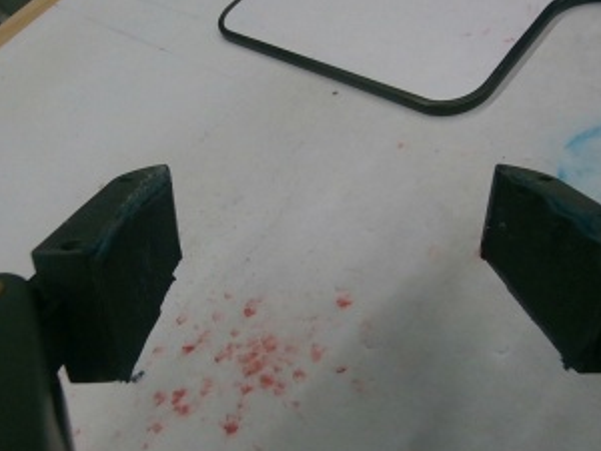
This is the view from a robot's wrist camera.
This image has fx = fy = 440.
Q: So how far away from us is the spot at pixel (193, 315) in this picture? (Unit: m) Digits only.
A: 0.156
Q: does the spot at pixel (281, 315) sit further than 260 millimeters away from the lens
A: no
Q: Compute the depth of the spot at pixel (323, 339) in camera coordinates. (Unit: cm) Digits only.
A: 13.7
